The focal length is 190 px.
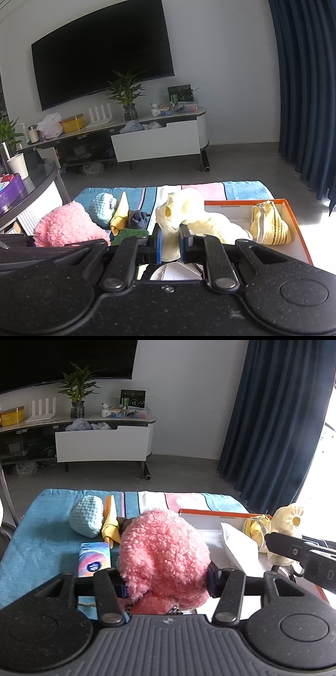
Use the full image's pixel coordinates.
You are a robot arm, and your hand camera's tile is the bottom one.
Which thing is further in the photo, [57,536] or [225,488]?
[225,488]

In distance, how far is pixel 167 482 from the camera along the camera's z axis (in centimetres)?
142.2

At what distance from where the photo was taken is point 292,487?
0.917 m

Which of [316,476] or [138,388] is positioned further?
[138,388]

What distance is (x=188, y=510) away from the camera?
37.7 cm

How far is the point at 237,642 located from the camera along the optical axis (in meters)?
0.045

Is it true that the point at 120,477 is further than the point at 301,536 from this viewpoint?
Yes

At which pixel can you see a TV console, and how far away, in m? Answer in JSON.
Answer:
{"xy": [103, 440], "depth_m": 1.082}

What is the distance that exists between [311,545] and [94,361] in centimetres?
155.6

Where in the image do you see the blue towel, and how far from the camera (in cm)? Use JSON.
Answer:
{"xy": [40, 542], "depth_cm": 30.9}

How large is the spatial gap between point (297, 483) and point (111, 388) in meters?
1.428

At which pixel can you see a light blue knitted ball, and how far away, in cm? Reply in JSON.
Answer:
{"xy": [86, 517], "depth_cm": 31.1}

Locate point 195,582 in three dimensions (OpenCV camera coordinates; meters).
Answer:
(0.016, 0.042, 0.103)

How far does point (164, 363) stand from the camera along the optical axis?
1.200 m

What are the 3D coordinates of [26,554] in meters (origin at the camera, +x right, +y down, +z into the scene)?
(-0.259, 0.081, 0.276)

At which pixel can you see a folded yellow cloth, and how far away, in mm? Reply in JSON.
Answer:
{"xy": [110, 523], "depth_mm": 345}

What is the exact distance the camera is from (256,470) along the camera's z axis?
3.925ft

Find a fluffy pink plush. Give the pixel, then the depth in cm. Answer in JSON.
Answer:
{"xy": [164, 557], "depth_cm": 10.6}

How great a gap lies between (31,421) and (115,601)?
1.567m

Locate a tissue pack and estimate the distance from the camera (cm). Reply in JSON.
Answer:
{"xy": [93, 560], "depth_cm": 27.2}

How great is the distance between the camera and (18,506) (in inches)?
37.77

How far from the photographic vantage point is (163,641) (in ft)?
0.156

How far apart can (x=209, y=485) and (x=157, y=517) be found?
1.419 metres
